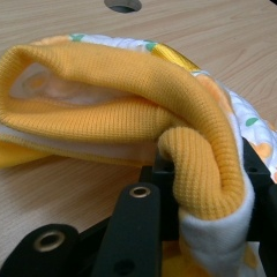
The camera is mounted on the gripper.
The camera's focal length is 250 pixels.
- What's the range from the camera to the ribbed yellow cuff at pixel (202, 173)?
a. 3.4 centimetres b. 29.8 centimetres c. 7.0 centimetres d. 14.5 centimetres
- c
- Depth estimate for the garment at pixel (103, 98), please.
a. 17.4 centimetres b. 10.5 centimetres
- b
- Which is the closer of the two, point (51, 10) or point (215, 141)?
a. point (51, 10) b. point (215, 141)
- b
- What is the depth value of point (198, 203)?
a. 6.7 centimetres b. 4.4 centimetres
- a
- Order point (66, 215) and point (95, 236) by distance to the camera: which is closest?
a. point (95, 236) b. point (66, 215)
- a
